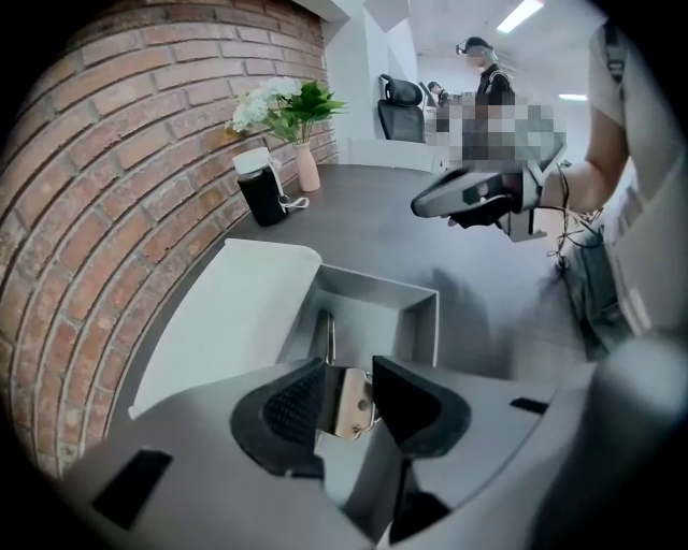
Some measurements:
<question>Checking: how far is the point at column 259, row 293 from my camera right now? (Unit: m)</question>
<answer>0.140 metres</answer>
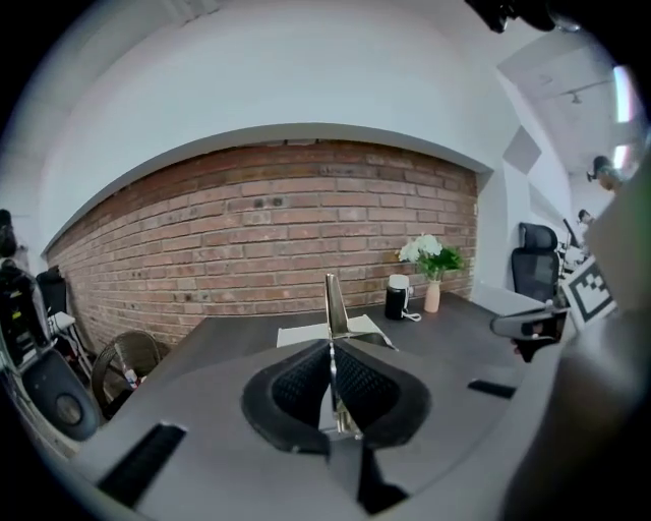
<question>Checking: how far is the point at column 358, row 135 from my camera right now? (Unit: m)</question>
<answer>0.445 metres</answer>
